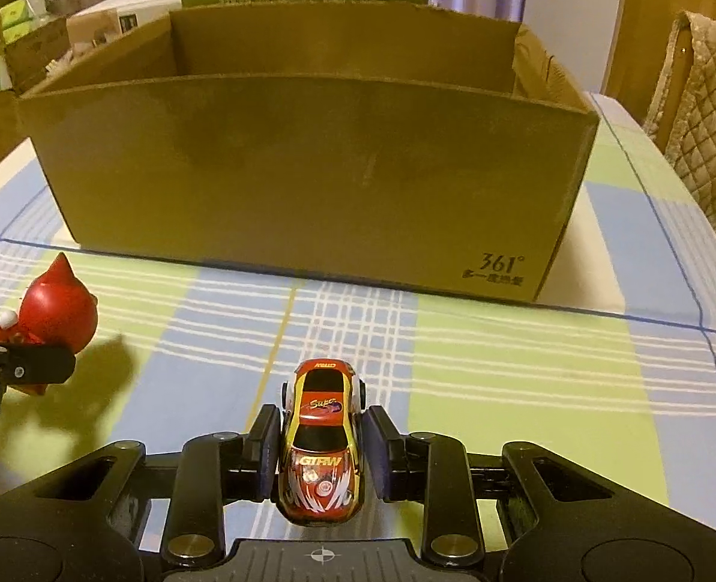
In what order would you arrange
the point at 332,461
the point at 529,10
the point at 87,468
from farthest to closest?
the point at 529,10 → the point at 332,461 → the point at 87,468

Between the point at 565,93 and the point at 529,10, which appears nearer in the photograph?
the point at 565,93

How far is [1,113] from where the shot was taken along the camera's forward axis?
844 mm

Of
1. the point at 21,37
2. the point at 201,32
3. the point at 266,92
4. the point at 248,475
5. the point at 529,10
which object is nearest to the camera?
the point at 248,475

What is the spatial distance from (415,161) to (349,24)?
0.731 ft

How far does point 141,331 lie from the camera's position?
0.249m

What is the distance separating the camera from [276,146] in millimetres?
217

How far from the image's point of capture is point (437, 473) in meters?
0.080

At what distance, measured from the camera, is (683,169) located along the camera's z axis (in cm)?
53.5

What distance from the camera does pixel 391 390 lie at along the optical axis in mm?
229

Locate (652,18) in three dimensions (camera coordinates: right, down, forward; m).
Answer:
(0.437, -0.398, 0.460)

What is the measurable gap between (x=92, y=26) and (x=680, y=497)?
28.42 inches

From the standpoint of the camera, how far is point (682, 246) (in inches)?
12.83

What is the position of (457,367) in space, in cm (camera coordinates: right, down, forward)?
(5.5, 4.1, 23.9)

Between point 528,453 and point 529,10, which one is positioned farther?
point 529,10

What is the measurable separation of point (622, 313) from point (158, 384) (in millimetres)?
295

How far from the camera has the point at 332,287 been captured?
10.99 inches

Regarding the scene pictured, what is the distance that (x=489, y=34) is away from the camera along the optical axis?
13.12 inches

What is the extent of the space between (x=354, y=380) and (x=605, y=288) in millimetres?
226

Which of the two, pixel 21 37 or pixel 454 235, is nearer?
pixel 454 235

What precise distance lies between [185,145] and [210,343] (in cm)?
11.2

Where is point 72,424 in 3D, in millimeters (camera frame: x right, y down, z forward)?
(-153, 71, 200)

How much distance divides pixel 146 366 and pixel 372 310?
5.35 inches
